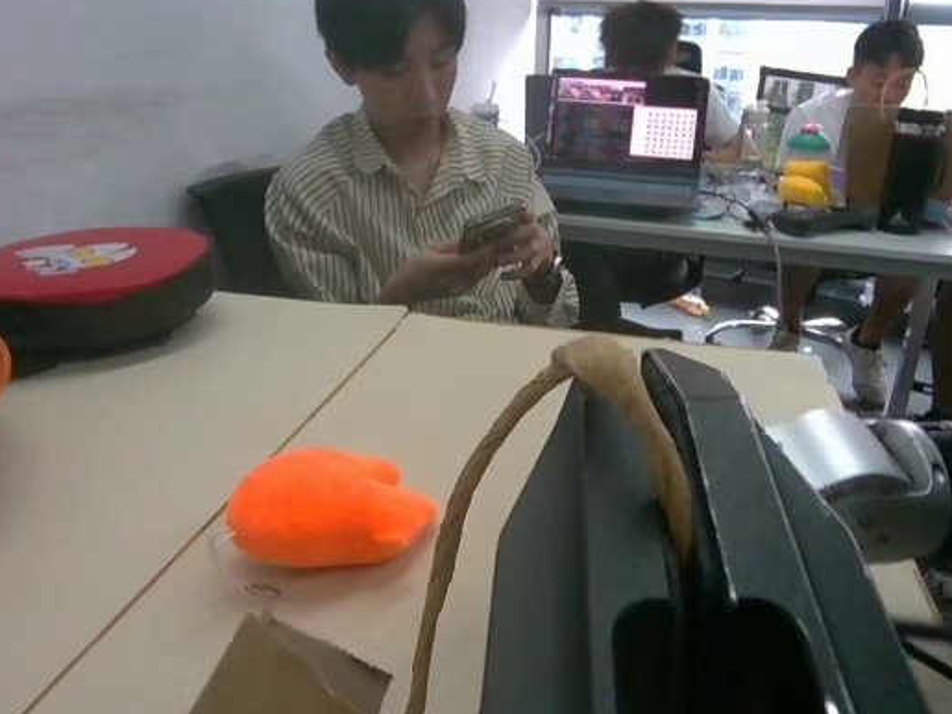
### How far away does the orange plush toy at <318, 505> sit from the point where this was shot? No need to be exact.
The depth is 39cm.

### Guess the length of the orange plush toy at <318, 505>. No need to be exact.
Around 11cm, longest side.

